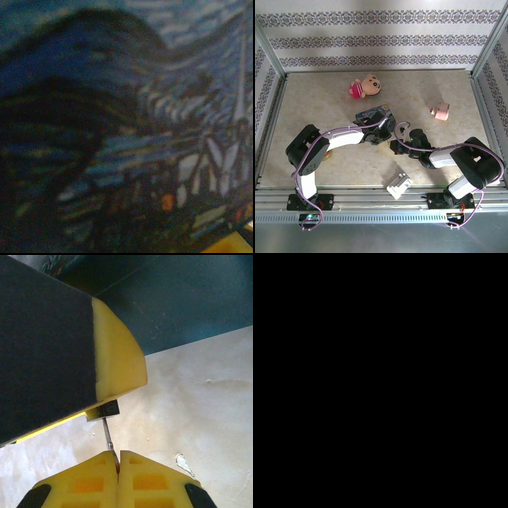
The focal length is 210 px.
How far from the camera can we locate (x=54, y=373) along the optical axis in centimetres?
6.1

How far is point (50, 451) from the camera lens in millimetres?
188

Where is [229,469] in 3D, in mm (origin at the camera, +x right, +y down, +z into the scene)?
(47, 41, 97)

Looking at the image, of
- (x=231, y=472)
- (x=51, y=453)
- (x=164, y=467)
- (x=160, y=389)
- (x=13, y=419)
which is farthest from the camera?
(x=51, y=453)

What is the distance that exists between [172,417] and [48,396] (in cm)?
8.2

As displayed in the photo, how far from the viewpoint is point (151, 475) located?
0.234 ft

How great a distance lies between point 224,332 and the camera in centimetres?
11.5

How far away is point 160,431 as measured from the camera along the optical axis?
124 mm

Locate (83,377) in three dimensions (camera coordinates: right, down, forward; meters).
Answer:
(-0.014, -0.001, 0.067)

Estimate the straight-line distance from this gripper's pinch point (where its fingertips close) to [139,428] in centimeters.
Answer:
4.4

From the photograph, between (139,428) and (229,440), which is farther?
(139,428)

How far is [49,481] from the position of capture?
0.064 metres

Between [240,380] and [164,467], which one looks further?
[240,380]

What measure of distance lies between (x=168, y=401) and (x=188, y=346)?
0.118 ft

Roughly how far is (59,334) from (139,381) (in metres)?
0.040

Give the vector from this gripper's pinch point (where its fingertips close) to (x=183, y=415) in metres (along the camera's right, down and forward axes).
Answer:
(0.037, -0.018, 0.025)

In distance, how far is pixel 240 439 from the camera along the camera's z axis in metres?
0.098

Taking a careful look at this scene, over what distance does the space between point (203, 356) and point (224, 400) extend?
2.8 cm

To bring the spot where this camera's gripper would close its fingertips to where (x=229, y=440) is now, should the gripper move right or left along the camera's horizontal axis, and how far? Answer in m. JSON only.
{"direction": "right", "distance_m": 0.054}

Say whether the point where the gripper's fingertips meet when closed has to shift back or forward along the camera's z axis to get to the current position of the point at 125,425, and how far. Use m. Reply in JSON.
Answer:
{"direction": "forward", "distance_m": 0.049}

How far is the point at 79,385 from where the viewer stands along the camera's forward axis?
0.216 ft

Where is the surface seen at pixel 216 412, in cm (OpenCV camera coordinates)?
(4.6, 1.6, 10.8)

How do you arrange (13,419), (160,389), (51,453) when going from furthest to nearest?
(51,453) → (160,389) → (13,419)

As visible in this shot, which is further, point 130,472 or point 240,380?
point 240,380

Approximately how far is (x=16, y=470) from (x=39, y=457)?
48 millimetres

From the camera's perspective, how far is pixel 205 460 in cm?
10.4

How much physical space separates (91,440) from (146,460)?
3.45 inches
